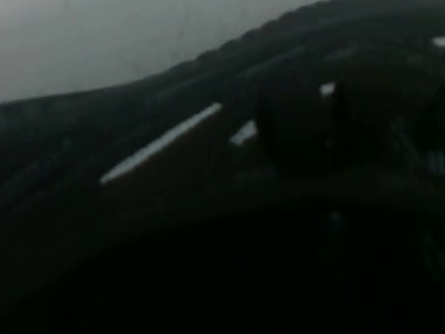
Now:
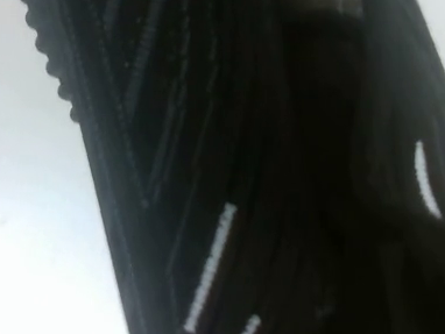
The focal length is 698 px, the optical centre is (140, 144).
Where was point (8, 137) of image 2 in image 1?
out of view
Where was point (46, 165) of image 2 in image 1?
out of view
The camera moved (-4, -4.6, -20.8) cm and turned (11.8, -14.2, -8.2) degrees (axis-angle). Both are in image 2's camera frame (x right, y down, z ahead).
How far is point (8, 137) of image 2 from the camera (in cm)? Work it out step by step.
Same point in image 1: out of view, so can't triangulate
Depth ≈ 39.9 cm
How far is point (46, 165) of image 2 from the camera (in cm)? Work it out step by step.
Same point in image 1: out of view, so can't triangulate
Depth ≈ 39.6 cm
